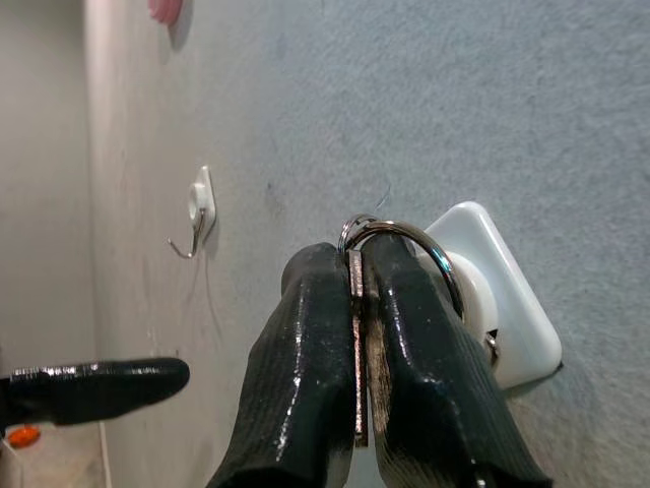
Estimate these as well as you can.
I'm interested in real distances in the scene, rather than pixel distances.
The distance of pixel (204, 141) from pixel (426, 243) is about 22.0 cm.
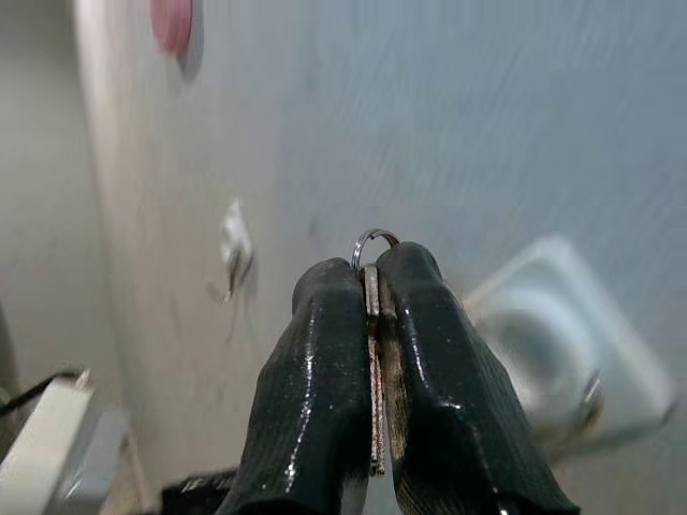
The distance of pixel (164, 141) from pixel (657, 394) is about 45.8 cm.
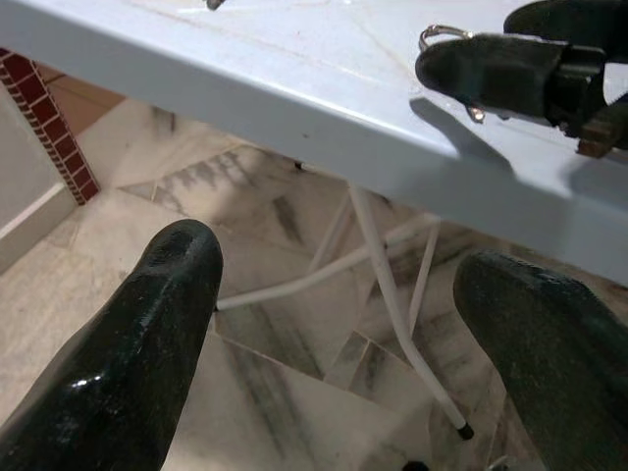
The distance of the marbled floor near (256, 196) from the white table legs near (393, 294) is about 51.7 cm.
